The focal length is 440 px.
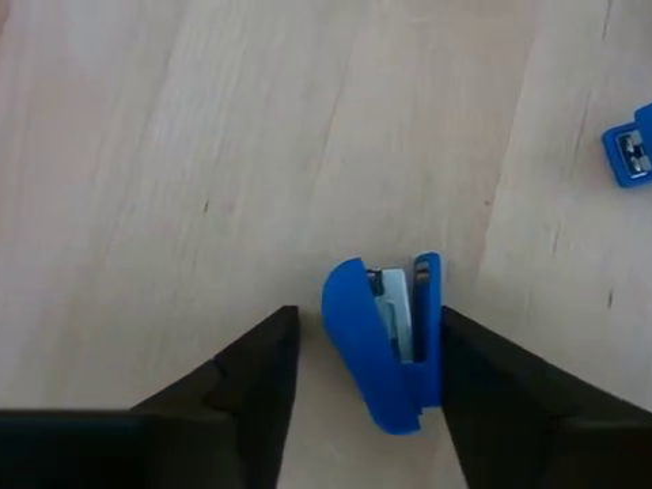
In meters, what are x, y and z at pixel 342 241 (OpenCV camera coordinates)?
(0.004, -0.001, 0.112)

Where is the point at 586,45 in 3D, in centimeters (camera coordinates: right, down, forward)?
(6.9, -5.2, 11.6)

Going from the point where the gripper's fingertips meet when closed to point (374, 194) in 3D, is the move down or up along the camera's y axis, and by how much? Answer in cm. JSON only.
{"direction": "up", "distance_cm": 3.3}

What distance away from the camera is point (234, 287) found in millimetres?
111

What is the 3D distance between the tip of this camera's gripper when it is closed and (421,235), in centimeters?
2.7

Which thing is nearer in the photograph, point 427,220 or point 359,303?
point 359,303

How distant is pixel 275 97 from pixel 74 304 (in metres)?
0.07

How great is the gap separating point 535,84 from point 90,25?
12.0 cm

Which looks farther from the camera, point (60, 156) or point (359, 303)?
point (60, 156)

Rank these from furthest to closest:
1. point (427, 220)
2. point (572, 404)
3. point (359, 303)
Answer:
1. point (427, 220)
2. point (359, 303)
3. point (572, 404)

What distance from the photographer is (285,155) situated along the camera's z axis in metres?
0.11

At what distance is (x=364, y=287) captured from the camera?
0.300ft

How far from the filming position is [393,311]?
0.311 ft

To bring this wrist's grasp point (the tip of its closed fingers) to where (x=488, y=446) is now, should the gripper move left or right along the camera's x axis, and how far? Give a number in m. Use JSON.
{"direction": "right", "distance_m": 0.019}

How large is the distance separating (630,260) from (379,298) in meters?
0.07

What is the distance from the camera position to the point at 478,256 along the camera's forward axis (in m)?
0.11

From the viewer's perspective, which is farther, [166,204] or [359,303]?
[166,204]

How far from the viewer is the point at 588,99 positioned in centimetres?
11.5

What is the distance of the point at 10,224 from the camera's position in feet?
0.37

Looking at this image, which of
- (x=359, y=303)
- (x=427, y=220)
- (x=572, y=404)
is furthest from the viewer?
(x=427, y=220)

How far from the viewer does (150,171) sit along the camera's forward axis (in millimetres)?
113

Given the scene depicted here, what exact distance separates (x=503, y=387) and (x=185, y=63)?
0.351ft

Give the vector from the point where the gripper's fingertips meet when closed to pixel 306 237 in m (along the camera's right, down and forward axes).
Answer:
(-0.014, -0.022, 0.002)

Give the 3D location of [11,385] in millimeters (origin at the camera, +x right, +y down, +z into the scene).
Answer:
(-79, 36, 109)

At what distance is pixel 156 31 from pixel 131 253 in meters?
0.06

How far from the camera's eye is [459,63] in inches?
4.55

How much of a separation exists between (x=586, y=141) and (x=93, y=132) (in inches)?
5.06
